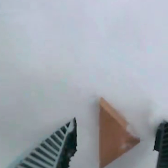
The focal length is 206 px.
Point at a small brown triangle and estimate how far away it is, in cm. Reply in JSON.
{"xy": [114, 133], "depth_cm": 12.7}
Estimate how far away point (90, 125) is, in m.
0.133
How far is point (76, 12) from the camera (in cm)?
11.2
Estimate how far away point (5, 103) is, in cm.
14.1
